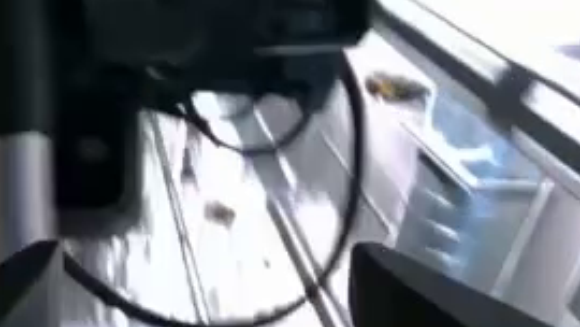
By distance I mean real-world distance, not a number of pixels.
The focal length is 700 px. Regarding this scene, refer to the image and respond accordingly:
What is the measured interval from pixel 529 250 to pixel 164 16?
3090mm

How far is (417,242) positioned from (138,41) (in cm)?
344.9

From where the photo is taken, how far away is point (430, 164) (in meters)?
3.476

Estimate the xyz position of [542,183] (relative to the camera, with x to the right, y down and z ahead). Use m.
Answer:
(1.010, 0.082, 3.136)

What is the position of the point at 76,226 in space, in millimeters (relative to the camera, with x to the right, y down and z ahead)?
(-67, 20, 210)

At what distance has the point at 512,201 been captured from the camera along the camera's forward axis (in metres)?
3.211

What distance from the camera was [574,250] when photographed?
113.30 inches

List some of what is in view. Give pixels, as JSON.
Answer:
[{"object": "handle", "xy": [24, 209]}]

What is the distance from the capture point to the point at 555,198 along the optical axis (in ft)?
9.850

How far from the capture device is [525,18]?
10.859 feet

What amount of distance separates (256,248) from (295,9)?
160.91 inches

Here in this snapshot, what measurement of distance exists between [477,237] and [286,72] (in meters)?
3.176

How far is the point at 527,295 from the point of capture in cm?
305.7

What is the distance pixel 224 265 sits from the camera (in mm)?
4257

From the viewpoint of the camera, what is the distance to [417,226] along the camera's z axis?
3.545 m
